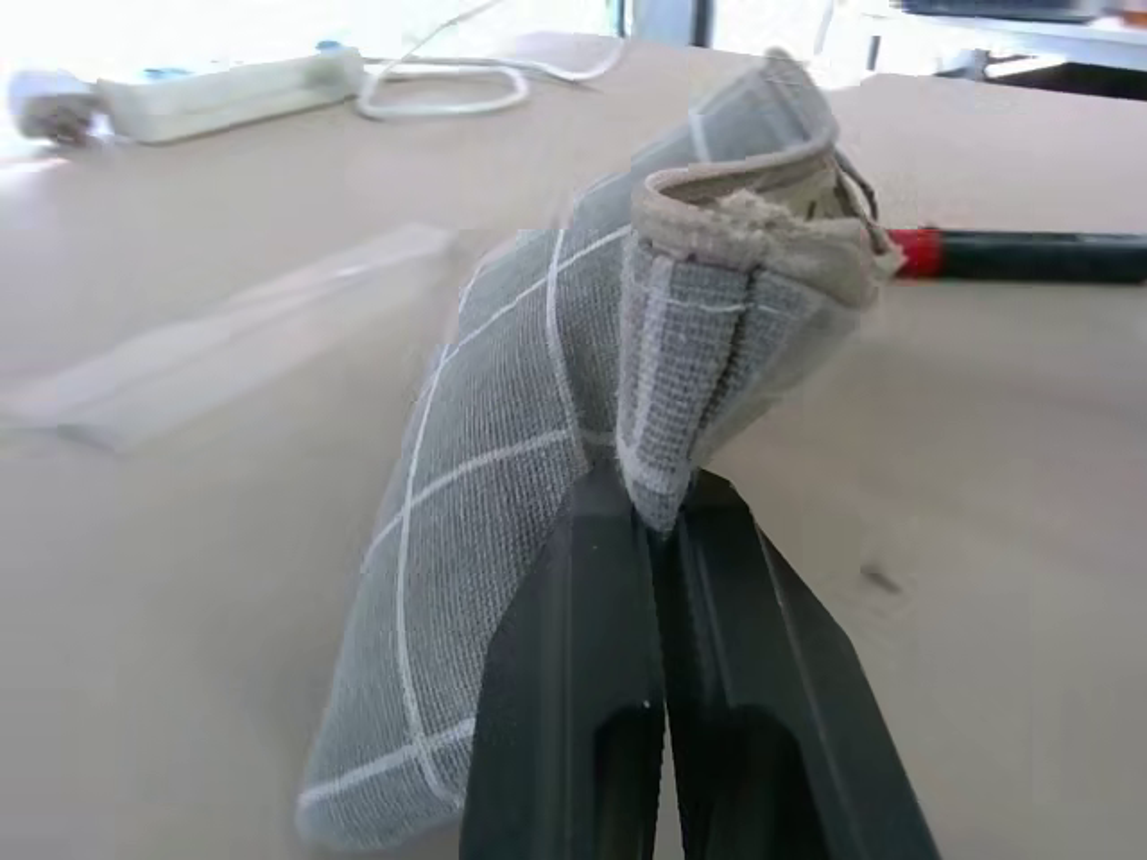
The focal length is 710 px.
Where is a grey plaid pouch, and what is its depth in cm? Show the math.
Position in the image: (547, 384)
Endpoints: (322, 723), (824, 101)
Size in pixels = √((824 − 322)² + (723 − 101)²) = 799 px
Actual size ≈ 14.1 cm
Distance = focal length × actual size / size in pixels = 710 × 14.1 / 799 = 12.5 cm
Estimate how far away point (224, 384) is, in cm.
21.5
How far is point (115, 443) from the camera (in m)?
0.192
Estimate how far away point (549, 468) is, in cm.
10.7
